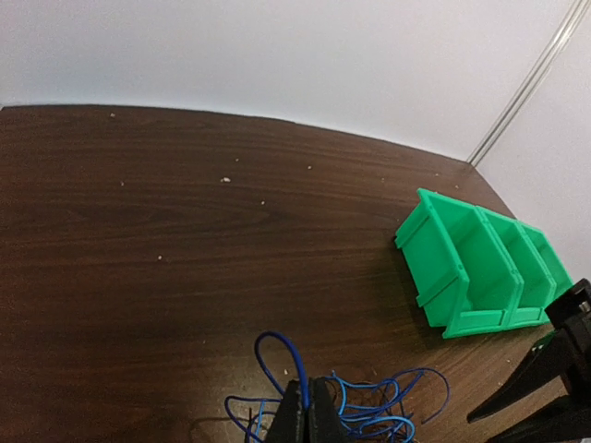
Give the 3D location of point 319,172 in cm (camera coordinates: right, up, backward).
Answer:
(2.5, 8.7, -46.1)

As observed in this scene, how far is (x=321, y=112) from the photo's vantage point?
581 mm

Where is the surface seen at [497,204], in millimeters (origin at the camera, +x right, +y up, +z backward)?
(503, 67, -697)

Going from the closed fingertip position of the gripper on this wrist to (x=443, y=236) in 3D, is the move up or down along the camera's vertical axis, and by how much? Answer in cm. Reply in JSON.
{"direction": "up", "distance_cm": 4.6}

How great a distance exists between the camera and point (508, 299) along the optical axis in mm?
329

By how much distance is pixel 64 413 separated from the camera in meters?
0.148

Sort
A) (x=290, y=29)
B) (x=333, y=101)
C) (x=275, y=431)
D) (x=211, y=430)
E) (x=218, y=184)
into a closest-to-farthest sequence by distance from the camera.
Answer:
(x=275, y=431) → (x=211, y=430) → (x=218, y=184) → (x=290, y=29) → (x=333, y=101)

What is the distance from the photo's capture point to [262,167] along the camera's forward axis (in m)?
0.417

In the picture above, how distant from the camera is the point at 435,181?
613 millimetres

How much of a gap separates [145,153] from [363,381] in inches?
14.15

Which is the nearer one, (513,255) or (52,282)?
(52,282)

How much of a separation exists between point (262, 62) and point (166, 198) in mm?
297

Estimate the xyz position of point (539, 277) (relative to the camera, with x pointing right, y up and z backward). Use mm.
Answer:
(373, -74, -389)

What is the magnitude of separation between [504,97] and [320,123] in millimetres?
563

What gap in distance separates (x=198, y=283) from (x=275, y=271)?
0.261ft

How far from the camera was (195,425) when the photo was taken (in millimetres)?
185

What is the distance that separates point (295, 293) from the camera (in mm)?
299

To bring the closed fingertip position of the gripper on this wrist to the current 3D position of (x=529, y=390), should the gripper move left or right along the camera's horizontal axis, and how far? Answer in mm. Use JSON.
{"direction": "right", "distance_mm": 126}

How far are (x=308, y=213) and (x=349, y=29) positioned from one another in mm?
344

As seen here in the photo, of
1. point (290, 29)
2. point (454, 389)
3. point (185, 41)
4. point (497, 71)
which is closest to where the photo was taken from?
point (454, 389)

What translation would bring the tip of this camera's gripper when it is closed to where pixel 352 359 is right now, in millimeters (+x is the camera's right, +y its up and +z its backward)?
(45, -68, -178)

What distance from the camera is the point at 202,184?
35.3cm

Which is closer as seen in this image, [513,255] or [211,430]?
[211,430]

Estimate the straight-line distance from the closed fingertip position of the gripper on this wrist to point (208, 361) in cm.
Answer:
15.9

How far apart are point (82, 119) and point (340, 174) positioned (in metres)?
0.402

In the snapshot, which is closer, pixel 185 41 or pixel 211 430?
pixel 211 430

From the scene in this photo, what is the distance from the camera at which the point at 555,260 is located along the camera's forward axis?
0.457 metres
